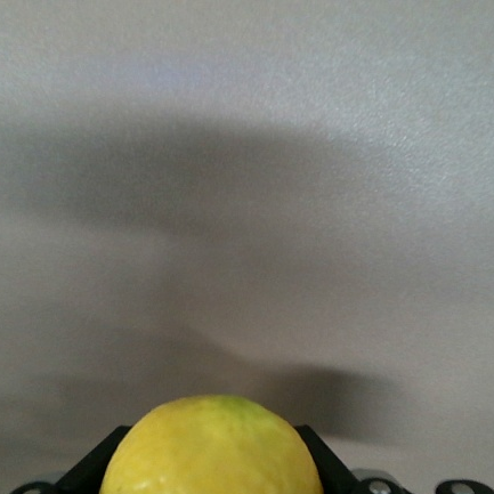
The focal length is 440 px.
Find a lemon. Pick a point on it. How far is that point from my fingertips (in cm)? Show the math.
Where the fingertips would meet: pixel (215, 436), depth ≈ 16.4 cm
Lemon: pixel (208, 479), depth ≈ 10.1 cm
Forward = object depth − fingertip depth = 10.1 − 16.4 = -6.3 cm
Right of the fingertips ≈ 0.2 cm
Down from the fingertips ≈ -1.3 cm
Distance = √(forward² + right² + down²) = √((-6.3)² + 0.2² + (-1.3)²) = 6.4 cm
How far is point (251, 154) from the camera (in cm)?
14.4
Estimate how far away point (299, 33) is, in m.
0.14
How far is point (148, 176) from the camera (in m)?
0.15
